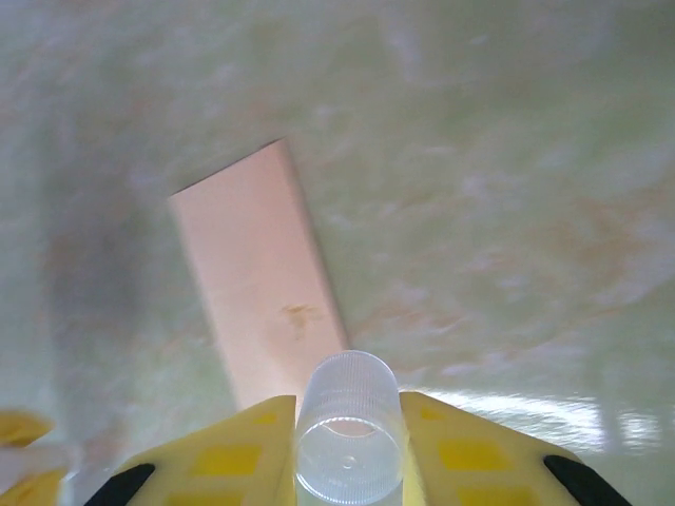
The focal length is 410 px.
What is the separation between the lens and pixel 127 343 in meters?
0.376

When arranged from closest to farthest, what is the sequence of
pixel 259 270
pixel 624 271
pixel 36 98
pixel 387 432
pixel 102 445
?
pixel 387 432 → pixel 624 271 → pixel 259 270 → pixel 36 98 → pixel 102 445

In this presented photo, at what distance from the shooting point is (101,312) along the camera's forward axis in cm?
38.7

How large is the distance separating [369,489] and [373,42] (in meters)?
0.210

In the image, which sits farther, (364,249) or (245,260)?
(245,260)

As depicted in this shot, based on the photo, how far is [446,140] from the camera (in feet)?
0.686

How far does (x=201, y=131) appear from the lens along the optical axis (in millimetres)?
286

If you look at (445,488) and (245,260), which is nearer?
(445,488)

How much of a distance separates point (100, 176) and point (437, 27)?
0.298 meters

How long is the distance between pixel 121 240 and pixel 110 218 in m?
0.022

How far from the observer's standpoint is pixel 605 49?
0.171 meters

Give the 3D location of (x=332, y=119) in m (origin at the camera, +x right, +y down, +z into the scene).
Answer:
(-0.004, -0.078, 0.237)

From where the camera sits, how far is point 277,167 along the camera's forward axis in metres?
0.260

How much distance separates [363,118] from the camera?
0.228 m

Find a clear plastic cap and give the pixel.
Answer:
[348, 428]

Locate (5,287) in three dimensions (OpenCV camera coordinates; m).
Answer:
(-0.390, 0.039, 0.473)

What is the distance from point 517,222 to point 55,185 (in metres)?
0.406

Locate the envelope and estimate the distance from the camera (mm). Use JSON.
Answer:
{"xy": [264, 285], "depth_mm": 280}

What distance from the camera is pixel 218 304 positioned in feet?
1.006
